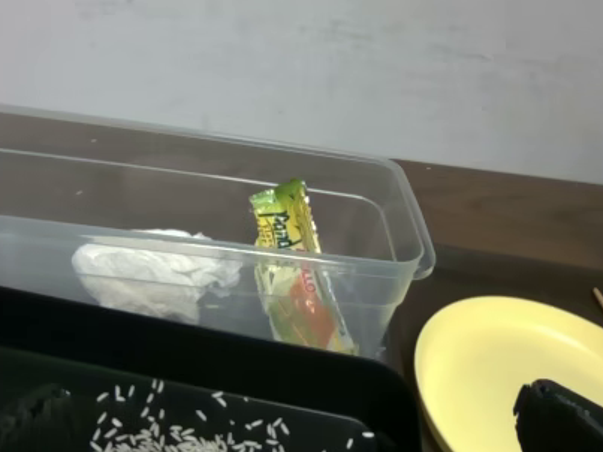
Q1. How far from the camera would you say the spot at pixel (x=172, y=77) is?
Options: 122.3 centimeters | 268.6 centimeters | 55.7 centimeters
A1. 55.7 centimeters

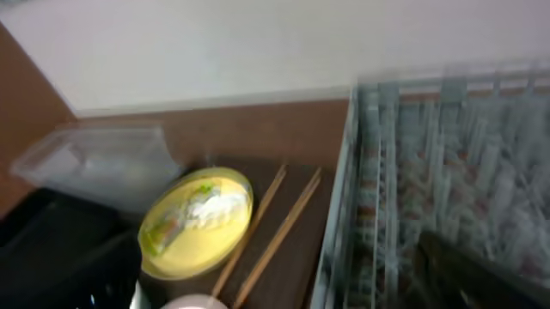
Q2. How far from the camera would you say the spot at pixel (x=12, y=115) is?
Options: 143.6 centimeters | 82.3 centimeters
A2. 82.3 centimeters

